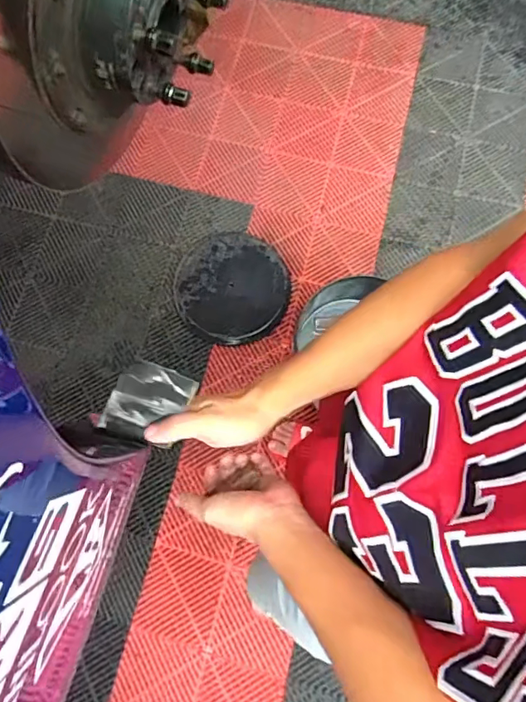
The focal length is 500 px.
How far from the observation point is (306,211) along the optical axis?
4.929 feet

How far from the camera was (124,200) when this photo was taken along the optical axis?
1480mm

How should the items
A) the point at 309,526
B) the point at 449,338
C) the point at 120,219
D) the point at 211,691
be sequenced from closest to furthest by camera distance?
the point at 449,338
the point at 309,526
the point at 211,691
the point at 120,219

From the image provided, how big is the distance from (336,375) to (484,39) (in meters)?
1.645

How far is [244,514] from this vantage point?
51.4cm

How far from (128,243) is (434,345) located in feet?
4.094

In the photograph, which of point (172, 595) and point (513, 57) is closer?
point (172, 595)

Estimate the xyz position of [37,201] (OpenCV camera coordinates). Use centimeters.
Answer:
(-66.6, -44.6, 139.7)

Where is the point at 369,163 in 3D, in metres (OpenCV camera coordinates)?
(0.328, -0.591, 1.527)

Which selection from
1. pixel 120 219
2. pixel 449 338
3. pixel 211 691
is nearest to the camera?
pixel 449 338

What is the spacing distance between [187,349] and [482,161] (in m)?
1.070

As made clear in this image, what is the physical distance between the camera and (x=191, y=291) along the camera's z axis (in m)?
1.426

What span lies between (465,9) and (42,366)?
176.8 cm

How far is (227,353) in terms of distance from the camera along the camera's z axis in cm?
143.3

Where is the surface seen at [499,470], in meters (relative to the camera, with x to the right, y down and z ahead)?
(0.142, 0.070, 0.329)

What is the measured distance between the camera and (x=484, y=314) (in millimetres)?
360

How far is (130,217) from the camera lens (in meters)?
1.488

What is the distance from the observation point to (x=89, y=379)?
1.417 metres

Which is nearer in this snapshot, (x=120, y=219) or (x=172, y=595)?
(x=172, y=595)

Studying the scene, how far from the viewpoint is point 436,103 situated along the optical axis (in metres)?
1.545

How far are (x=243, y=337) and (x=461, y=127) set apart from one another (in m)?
0.956

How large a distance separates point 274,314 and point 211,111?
2.323 feet
